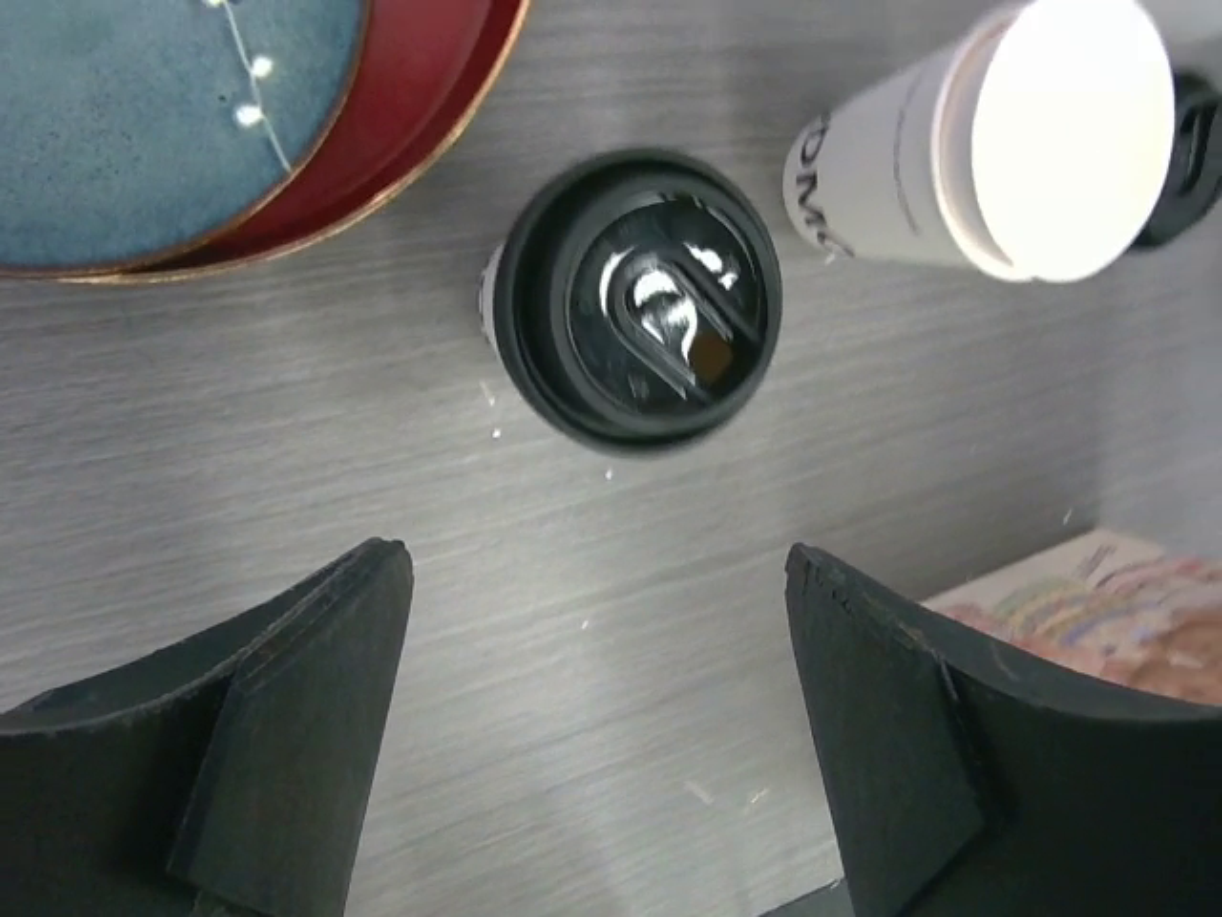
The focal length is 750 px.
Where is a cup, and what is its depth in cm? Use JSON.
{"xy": [631, 291], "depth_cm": 20.2}
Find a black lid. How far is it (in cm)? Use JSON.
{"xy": [1194, 176], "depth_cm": 37.7}
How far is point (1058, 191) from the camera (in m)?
0.24
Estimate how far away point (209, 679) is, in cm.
8.0
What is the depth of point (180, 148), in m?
0.24
